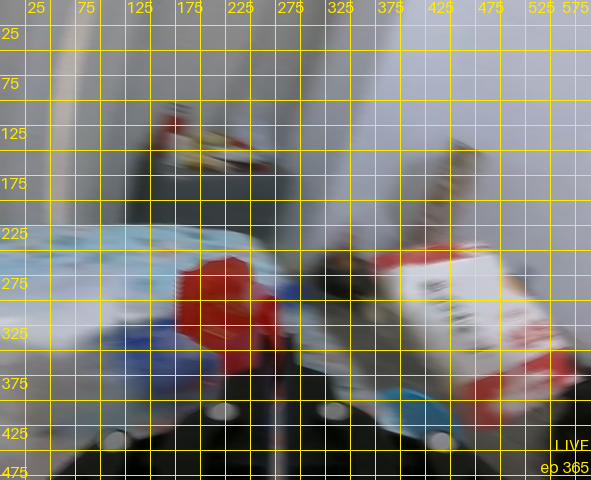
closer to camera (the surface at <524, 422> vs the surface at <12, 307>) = The surface at <12, 307>.
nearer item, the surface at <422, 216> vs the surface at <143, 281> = The surface at <143, 281>.
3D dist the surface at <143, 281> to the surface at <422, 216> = 55.0 inches.
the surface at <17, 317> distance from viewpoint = 11.0 inches.
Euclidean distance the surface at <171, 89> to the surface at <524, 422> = 76.8 inches.
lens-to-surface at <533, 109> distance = 49.3 inches.
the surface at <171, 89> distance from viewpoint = 44.4 inches.
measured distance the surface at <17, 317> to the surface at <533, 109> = 73.7 inches.
